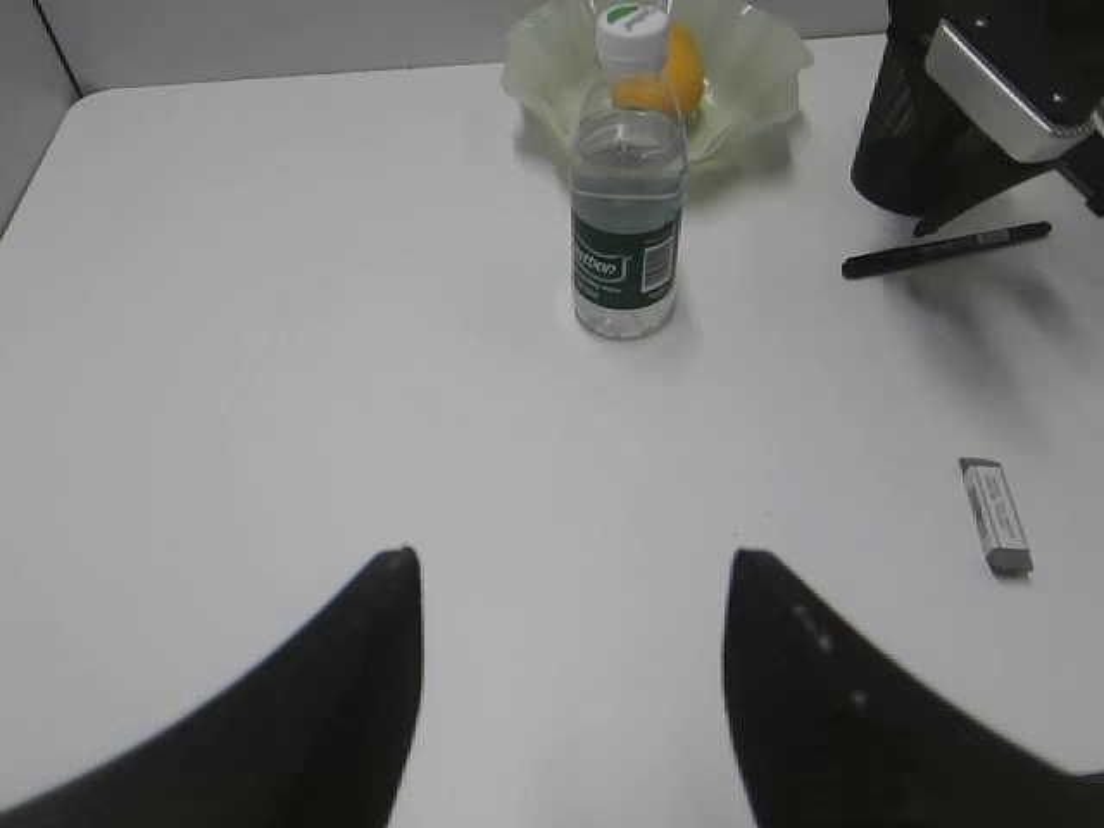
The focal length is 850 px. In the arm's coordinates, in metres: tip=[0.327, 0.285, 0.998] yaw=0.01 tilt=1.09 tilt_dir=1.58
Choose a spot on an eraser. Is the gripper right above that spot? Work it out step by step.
Eraser: pixel (1003, 535)
Going straight down, the gripper lands: below the picture
Error right in the picture ≈ 0.198 m
Error up in the picture ≈ 0.151 m
Picture right, in the arm's axes = (cos(yaw), sin(yaw)) = (cos(0.01), sin(0.01)) = (1.000, 0.010)
Picture up, in the arm's axes = (-sin(yaw), cos(yaw)) = (-0.010, 1.000)
Move = error right × picture right + error up × picture up = 0.198 × (1.000, 0.010) + 0.151 × (-0.010, 1.000) = (0.196, 0.153) m
Goal = tip + move = (0.327, 0.285) + (0.196, 0.153) = (0.523, 0.438) m
Distance to move = √(0.196² + 0.153²) = 0.249 m
Lined up (within 0.02 m)? 0.249 ≥ 0.02, so no
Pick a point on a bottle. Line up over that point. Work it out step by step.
Bottle: pixel (630, 138)
Going straight down, the gripper lands: below the picture
Error right in the picture ≈ 0.032 m
Error up in the picture ≈ 0.297 m
Picture right, in the arm's axes = (cos(yaw), sin(yaw)) = (cos(0.01), sin(0.01)) = (1.000, 0.010)
Picture up, in the arm's axes = (-sin(yaw), cos(yaw)) = (-0.010, 1.000)
Move = error right × picture right + error up × picture up = 0.032 × (1.000, 0.010) + 0.297 × (-0.010, 1.000) = (0.029, 0.297) m
Goal = tip + move = (0.327, 0.285) + (0.029, 0.297) = (0.356, 0.582) m
Distance to move = √(0.029² + 0.297²) = 0.298 m
Lined up already (within 0.02 m)? 0.298 ≥ 0.02, so no
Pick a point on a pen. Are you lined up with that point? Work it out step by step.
Pen: pixel (880, 263)
Going straight down, the gripper lands: below the picture
Error right in the picture ≈ 0.190 m
Error up in the picture ≈ 0.340 m
Picture right, in the arm's axes = (cos(yaw), sin(yaw)) = (cos(0.01), sin(0.01)) = (1.000, 0.010)
Picture up, in the arm's axes = (-sin(yaw), cos(yaw)) = (-0.010, 1.000)
Move = error right × picture right + error up × picture up = 0.190 × (1.000, 0.010) + 0.340 × (-0.010, 1.000) = (0.187, 0.342) m
Goal = tip + move = (0.327, 0.285) + (0.187, 0.342) = (0.514, 0.627) m
Distance to move = √(0.187² + 0.342²) = 0.390 m
Lined up (within 0.02 m)? 0.390 ≥ 0.02, so no
